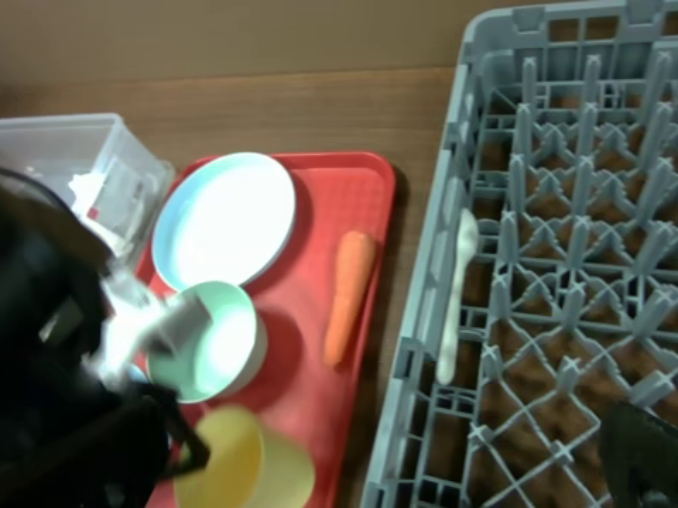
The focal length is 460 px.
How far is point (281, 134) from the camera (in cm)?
58.5
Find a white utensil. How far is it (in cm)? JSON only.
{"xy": [468, 234], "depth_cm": 40.4}
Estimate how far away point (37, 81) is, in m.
0.81
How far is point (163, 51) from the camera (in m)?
0.65
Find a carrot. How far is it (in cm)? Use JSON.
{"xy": [355, 256], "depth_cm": 43.4}
